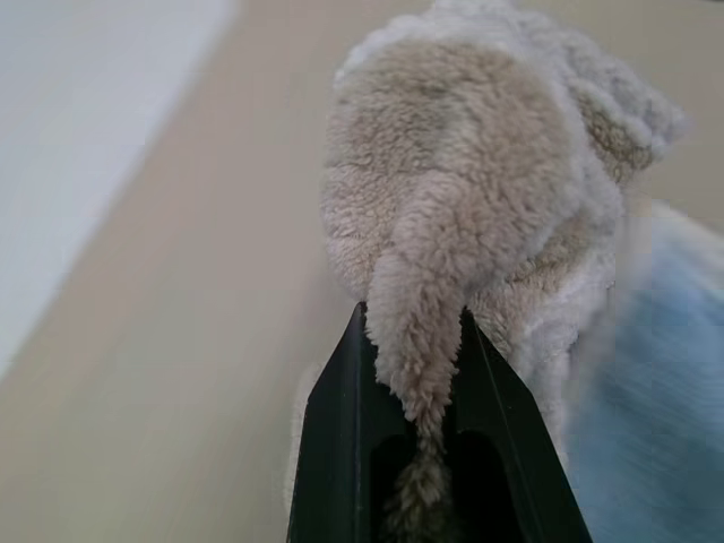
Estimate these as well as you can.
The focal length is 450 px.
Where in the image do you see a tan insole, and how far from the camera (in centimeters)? Not found
If you stretched a string from point (x=473, y=371) straight to point (x=532, y=285), how long would it be? About 3.3 cm
How much is the distance from point (x=456, y=147) to the beige towel at (x=475, y=204)? About 1.0 cm
the depth at point (x=416, y=413)? About 6.3 cm
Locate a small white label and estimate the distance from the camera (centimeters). No small white label visible
